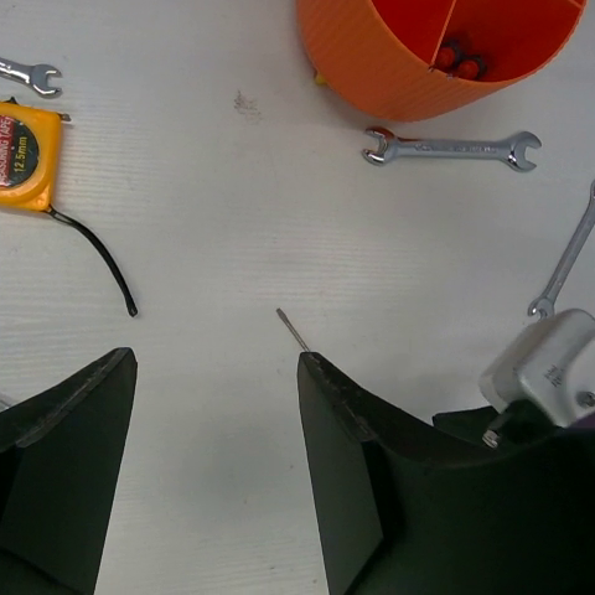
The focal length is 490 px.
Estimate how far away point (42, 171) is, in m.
0.268
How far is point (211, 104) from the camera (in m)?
0.309
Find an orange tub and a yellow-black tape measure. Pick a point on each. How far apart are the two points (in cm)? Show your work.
Orange tub: at (399, 68), depth: about 25.1 cm
Yellow-black tape measure: at (4, 153), depth: about 26.3 cm
Offset in the image plane: about 21.6 cm
Depth offset = 26.3 - 25.1 = 1.2 cm
Total distance = sqrt(offset in the image plane^2 + depth offset^2) = sqrt(21.6^2 + 1.2^2) = 21.6 cm
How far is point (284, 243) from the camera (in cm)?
32.6
